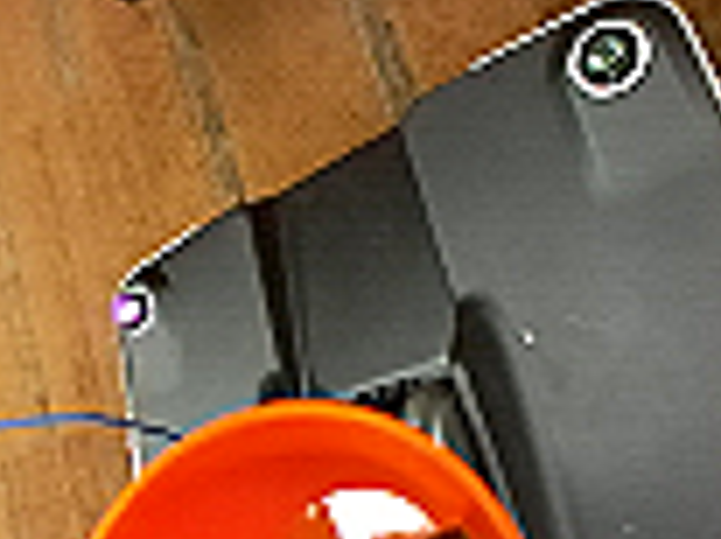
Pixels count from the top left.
Can you tell me whether point x=458, y=171 or point x=199, y=164 is closer to the camera? Return JSON.
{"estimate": "point x=458, y=171"}

What distance separates point x=283, y=465 from the camera, in m? Return JSON.
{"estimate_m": 0.159}

How far away does point x=80, y=332 sit from the point where this was shot, in m? Return JSON.
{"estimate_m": 1.194}

How far are point x=283, y=465 and point x=199, y=164 from each other, in m? Return JSON.
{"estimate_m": 0.935}

